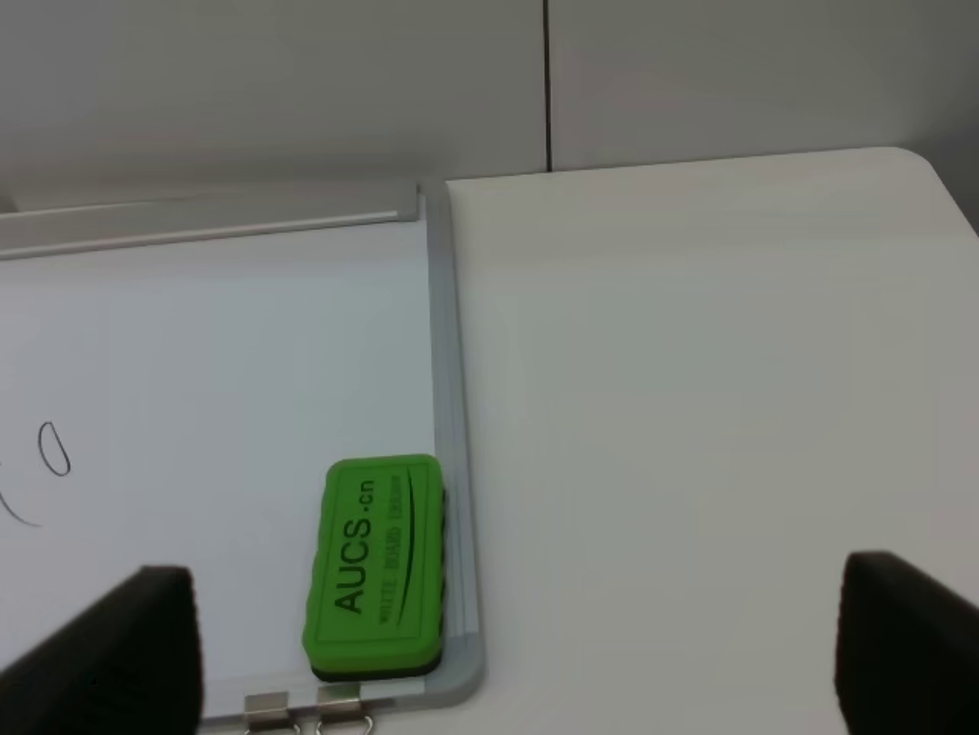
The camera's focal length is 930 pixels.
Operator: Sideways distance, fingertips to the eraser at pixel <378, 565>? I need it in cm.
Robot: 4.6 cm left
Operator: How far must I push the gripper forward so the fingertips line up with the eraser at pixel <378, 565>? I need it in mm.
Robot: around 252 mm
